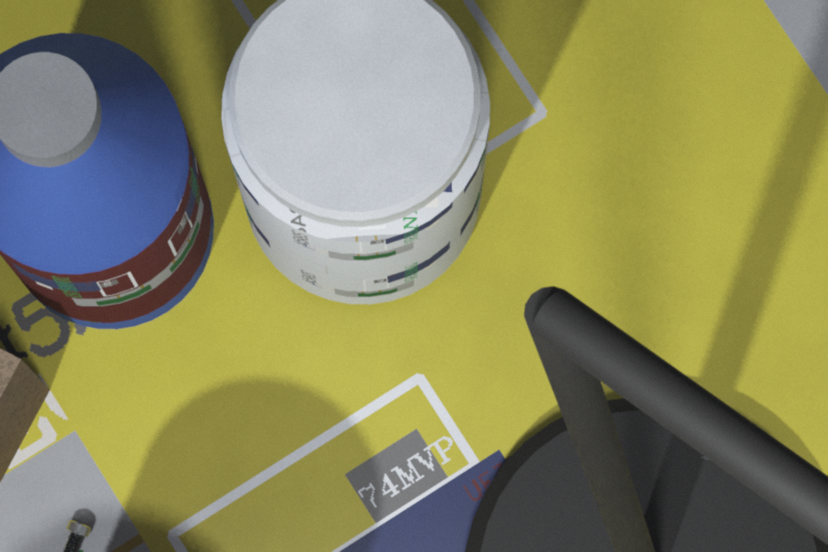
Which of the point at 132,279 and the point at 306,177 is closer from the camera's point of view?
the point at 306,177

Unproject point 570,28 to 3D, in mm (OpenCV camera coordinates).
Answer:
(54, -85, 1021)

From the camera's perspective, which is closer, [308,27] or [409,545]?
[308,27]

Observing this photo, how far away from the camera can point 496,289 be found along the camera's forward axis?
1.006 metres

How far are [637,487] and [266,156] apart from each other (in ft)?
0.628

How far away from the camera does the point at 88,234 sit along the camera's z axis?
0.866 metres

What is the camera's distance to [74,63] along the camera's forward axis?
826 mm

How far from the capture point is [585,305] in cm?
65.2

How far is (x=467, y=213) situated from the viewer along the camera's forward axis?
37.14 inches

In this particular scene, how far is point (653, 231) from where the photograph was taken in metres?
1.009

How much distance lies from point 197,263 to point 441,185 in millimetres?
146

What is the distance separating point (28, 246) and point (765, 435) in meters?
0.308

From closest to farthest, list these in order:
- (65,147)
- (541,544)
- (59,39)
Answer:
(65,147)
(59,39)
(541,544)

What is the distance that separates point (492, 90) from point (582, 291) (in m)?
0.076

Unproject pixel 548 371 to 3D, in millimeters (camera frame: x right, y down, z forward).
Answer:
(31, 22, 690)

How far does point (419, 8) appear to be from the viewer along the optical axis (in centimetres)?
87.3

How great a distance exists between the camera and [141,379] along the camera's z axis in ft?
3.284
